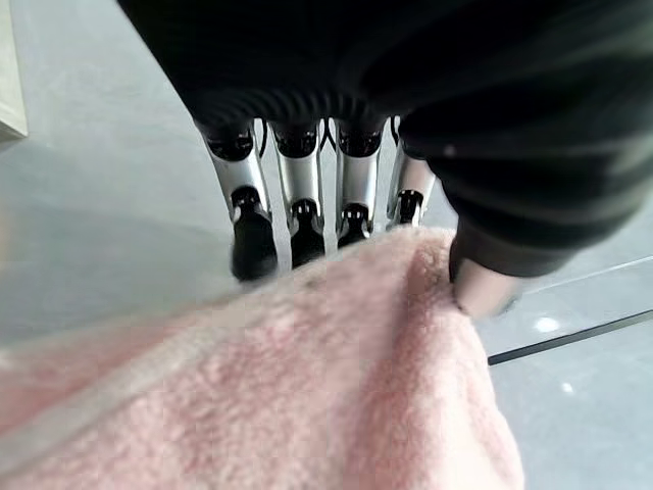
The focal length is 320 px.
How far is the spot at pixel (608, 348) from where the picture was taken? Tell me briefly. Answer: Estimated at 309 mm.
Who's farther from the camera here, the spot at pixel (227, 51) or the spot at pixel (499, 276)? Tell me briefly. Answer: The spot at pixel (499, 276), it's more distant.
Calculate the distance from the spot at pixel (608, 348) to the spot at pixel (599, 117). Tell me briefly. Answer: They're about 369 mm apart.
Depth estimate for the spot at pixel (599, 117), please. Tell me briefly. Answer: Estimated at 41 mm.
Can you tell how much farther the camera is from the spot at pixel (81, 313) than from the spot at pixel (253, 257)? Tell me briefly. Answer: Approximately 72 mm.
Next, the distance between the spot at pixel (253, 257) and the spot at pixel (81, 313). Tell me briefly. Answer: Approximately 163 mm.
